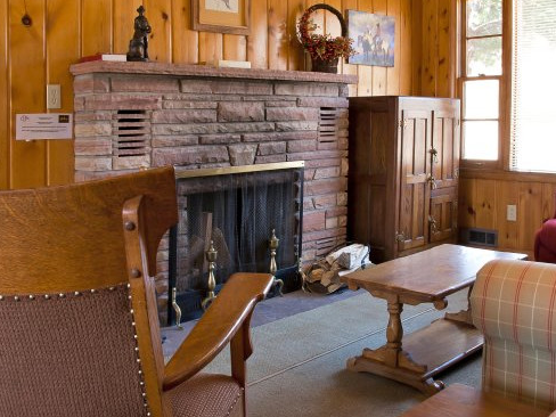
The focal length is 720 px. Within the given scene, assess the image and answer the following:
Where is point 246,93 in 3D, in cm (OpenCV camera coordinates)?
(-18, -67, 417)

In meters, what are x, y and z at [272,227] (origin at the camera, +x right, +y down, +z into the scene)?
(-0.03, 0.11, 4.38)

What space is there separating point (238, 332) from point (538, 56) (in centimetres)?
417

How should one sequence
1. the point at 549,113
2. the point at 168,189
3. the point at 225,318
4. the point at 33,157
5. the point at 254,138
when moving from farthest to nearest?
the point at 549,113 > the point at 254,138 > the point at 33,157 > the point at 225,318 > the point at 168,189

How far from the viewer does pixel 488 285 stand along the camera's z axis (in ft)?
6.48

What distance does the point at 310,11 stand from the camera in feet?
15.4

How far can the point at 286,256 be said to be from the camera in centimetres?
450

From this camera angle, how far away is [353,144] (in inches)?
199

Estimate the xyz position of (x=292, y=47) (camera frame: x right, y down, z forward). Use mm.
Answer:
(95, -1072, 4733)

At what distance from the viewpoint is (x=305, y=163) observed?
4.60 meters

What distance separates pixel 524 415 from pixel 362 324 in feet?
6.68

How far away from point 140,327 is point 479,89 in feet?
15.8

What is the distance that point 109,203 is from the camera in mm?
1148

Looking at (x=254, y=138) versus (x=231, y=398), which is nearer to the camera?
(x=231, y=398)

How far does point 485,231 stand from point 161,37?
9.87 ft

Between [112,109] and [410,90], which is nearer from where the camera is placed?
[112,109]

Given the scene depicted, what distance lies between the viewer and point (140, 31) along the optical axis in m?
3.60

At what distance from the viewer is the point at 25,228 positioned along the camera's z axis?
3.84 ft

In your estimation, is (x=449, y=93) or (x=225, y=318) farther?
(x=449, y=93)

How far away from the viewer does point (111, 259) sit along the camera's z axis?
1181 mm

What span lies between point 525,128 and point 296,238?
2.07m

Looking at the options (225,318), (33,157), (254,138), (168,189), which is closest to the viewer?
(168,189)

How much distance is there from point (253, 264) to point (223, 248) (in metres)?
0.26
